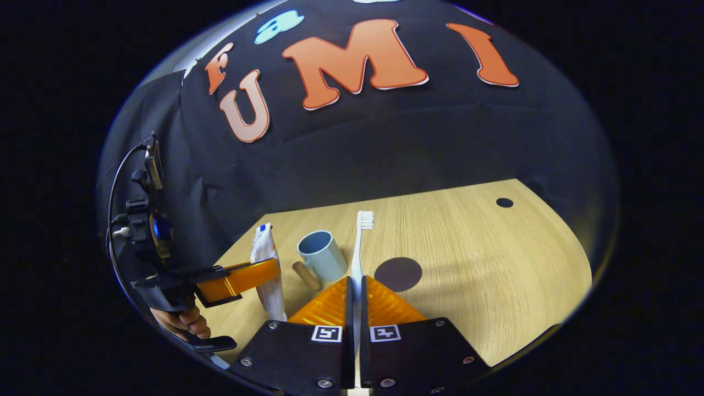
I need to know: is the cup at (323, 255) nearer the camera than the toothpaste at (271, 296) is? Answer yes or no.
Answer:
No.
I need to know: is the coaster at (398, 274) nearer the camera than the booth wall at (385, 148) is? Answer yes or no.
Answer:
Yes.
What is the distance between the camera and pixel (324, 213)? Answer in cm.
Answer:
61.6cm from the camera.
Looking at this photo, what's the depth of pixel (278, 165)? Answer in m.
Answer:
Depth: 0.605m.
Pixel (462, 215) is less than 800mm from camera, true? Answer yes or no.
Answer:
Yes.
